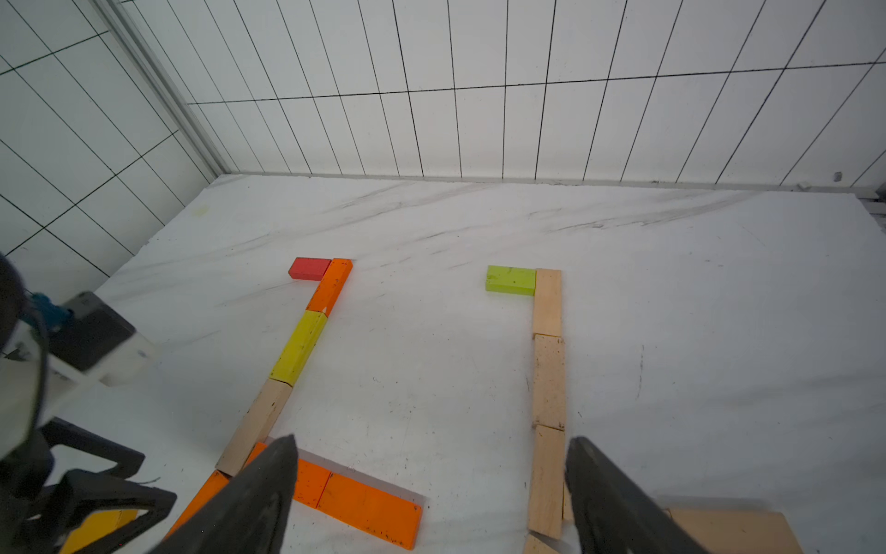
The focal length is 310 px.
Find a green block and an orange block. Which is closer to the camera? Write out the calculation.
Green block: at (505, 280), depth ≈ 39.1 cm
Orange block: at (337, 273), depth ≈ 44.0 cm
Comparison: 39.1 < 44.0
Closer: green block
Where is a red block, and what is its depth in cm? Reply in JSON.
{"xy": [309, 268], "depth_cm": 45.7}
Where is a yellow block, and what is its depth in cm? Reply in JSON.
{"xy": [287, 368], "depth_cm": 35.9}
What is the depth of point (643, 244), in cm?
40.8
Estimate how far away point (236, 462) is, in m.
0.304
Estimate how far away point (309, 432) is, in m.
0.325
